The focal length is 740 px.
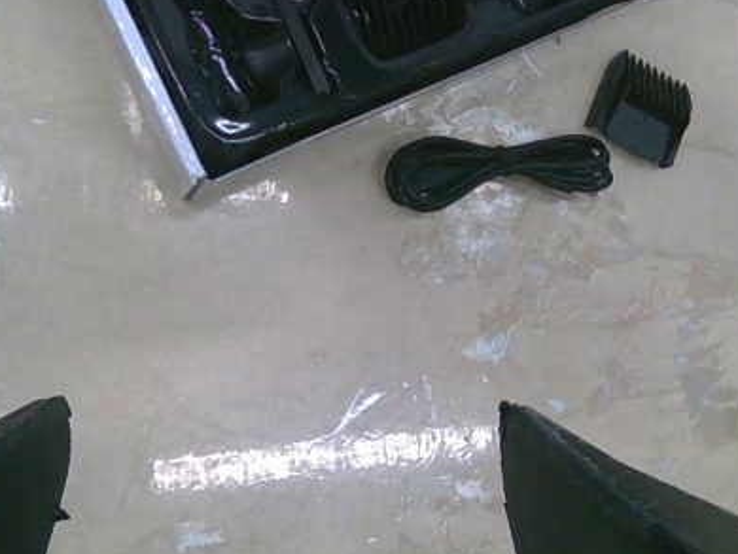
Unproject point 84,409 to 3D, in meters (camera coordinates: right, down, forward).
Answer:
(-0.119, 0.055, 0.300)

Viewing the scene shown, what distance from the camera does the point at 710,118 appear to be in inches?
15.75

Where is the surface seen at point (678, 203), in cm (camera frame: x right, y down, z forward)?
(16.0, -3.8, 39.3)

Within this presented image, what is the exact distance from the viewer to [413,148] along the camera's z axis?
32.9 cm

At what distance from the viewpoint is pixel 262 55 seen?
274 mm

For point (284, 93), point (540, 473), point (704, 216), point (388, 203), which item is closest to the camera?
point (540, 473)

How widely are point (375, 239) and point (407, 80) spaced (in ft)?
0.27

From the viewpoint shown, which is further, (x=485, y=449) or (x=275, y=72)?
(x=485, y=449)

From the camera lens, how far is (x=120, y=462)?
305mm

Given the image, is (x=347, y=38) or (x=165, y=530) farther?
(x=165, y=530)

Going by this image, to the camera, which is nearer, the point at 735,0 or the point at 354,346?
the point at 354,346

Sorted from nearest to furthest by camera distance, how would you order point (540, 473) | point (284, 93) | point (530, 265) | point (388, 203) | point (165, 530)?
point (540, 473) < point (284, 93) < point (165, 530) < point (388, 203) < point (530, 265)

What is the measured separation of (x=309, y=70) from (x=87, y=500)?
19.7cm

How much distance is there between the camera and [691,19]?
39.7cm

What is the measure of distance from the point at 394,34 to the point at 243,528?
218mm

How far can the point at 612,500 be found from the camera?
0.314 ft

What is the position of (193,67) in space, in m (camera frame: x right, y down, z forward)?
(-0.063, -0.075, 0.264)

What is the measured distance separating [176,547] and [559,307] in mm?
213

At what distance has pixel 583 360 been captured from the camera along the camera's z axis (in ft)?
1.23

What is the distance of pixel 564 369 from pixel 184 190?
0.21 metres

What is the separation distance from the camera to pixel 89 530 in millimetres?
300

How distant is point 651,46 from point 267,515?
0.988 ft

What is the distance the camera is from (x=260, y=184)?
0.32 m
